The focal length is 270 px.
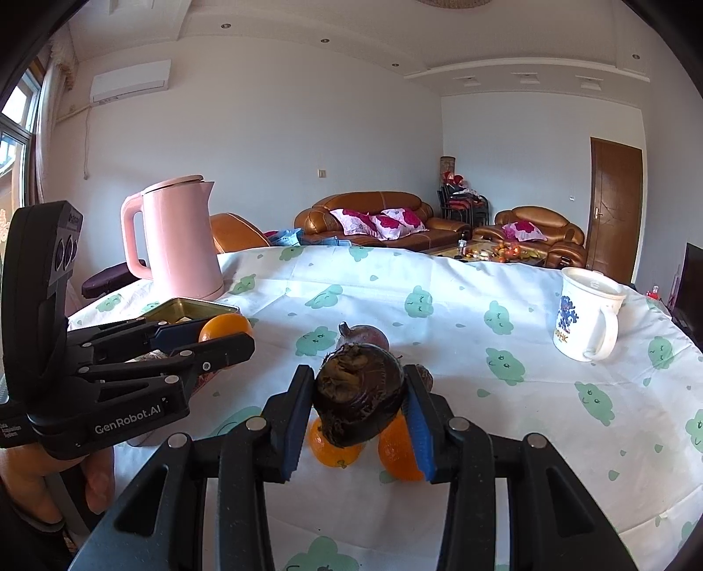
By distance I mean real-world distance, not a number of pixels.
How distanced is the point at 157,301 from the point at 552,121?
4.71m

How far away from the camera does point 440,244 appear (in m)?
2.93

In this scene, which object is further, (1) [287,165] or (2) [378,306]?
(1) [287,165]

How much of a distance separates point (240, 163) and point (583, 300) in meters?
2.76

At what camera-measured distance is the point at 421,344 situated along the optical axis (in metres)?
0.31

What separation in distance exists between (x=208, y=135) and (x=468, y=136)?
388.9 cm

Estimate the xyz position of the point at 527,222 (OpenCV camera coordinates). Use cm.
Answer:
(225.7, -105.7, 290.3)

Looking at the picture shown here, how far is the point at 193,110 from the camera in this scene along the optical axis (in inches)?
66.48

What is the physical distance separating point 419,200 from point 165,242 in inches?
148.53

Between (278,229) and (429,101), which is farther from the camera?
(429,101)

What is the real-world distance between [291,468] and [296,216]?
295.2 centimetres

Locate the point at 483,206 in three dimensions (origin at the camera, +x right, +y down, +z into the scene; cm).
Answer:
(199.6, -149.5, 365.8)

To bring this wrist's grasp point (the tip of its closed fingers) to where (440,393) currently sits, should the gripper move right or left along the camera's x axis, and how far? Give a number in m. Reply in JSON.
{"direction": "right", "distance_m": 0.077}

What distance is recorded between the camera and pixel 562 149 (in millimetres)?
2538

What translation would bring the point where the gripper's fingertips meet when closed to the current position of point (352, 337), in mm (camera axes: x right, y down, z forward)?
(-3, -4, 117)

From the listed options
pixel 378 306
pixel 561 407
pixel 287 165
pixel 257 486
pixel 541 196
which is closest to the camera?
pixel 257 486

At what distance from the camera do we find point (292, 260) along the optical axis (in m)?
0.49

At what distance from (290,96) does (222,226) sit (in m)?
2.01

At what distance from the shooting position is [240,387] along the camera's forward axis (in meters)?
0.24

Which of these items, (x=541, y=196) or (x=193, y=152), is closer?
(x=193, y=152)

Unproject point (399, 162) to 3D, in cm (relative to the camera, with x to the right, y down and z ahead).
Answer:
(65.0, -203.7, 350.6)

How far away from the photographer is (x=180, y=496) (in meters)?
0.04

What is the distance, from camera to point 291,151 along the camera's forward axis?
98.58 inches

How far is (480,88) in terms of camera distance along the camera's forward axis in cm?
294.9

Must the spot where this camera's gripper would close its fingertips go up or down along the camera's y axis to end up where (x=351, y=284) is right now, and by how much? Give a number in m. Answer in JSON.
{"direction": "up", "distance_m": 0.066}

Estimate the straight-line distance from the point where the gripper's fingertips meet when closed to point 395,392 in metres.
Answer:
0.03

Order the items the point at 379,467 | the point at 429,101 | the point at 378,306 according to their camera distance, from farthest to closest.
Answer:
the point at 429,101
the point at 378,306
the point at 379,467
